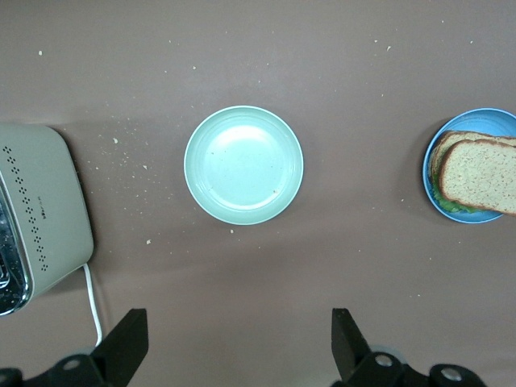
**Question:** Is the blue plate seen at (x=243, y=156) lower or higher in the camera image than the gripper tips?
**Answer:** higher

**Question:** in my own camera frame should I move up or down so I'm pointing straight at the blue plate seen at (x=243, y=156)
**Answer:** up

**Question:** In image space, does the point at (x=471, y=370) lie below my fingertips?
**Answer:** yes

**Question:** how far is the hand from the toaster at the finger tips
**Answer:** about 14.9 inches

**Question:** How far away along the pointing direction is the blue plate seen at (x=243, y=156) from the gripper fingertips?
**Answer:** about 14.9 inches

